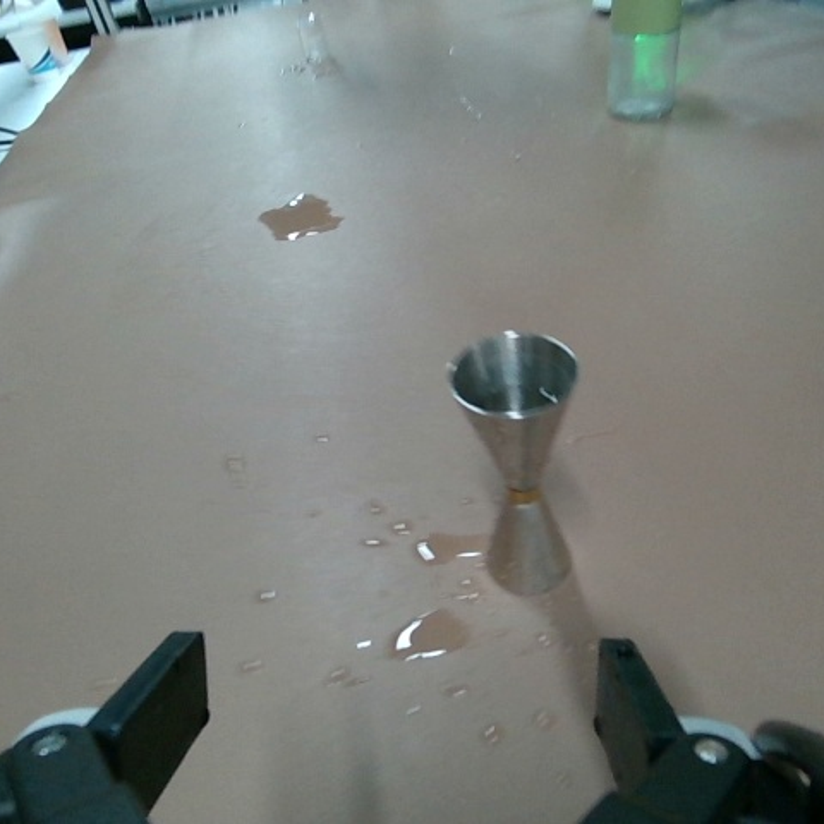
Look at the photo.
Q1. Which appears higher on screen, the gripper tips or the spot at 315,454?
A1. The spot at 315,454 is higher in the picture.

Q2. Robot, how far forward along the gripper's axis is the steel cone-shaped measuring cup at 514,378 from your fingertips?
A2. Around 10.7cm to go.

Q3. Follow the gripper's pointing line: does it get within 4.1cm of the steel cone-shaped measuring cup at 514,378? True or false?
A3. False.

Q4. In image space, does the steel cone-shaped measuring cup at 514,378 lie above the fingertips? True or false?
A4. True.

